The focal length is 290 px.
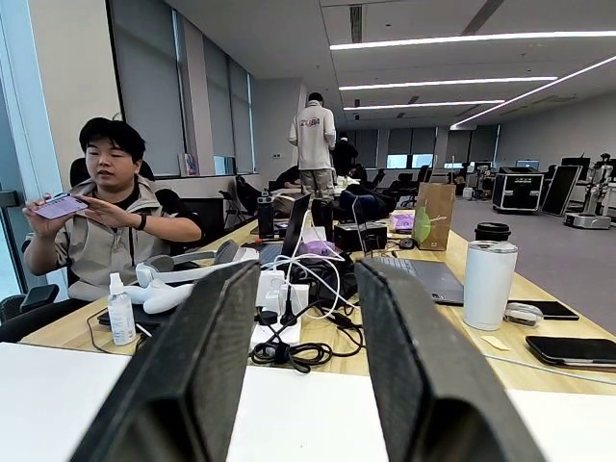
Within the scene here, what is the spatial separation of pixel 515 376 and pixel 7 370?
83.0 centimetres

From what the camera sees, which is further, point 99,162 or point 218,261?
point 99,162

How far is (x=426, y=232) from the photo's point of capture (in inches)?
46.94

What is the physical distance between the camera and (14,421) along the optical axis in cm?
37.5

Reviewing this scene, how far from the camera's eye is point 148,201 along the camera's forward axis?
1.070m

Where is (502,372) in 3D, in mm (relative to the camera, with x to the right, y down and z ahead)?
(321, 204, 481)

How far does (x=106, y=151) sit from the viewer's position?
0.960m

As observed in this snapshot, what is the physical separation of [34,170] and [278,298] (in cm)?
148.7

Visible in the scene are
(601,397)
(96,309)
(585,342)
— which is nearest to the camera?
(601,397)

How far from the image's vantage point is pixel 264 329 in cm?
56.1

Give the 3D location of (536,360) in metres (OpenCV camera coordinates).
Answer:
(0.398, 0.194, 0.506)

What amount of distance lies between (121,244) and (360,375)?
97.5 cm

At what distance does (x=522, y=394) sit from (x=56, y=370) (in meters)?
0.728

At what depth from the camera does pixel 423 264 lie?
0.979m

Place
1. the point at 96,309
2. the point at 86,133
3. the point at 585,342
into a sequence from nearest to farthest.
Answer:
the point at 585,342 → the point at 96,309 → the point at 86,133

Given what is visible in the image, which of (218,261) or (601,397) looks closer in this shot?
(601,397)

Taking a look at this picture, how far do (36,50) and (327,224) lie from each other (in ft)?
4.656

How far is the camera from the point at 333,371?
0.487m

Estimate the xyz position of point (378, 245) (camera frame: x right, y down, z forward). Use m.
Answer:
(0.295, -0.011, 1.204)

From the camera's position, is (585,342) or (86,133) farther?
(86,133)

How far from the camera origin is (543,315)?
0.601m

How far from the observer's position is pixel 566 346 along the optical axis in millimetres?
513

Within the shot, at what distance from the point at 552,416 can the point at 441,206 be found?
2.896 ft
